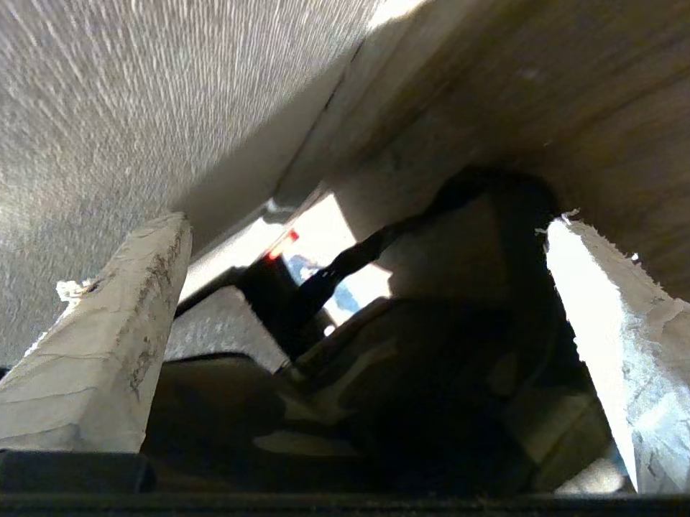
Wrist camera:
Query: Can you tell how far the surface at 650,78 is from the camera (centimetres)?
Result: roughly 16.7 centimetres
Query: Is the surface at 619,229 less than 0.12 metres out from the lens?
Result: no
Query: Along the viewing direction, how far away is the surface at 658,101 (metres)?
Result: roughly 0.170 metres
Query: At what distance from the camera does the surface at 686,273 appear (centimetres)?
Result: roughly 19.9 centimetres
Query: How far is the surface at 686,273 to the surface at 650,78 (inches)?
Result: roughly 3.3 inches
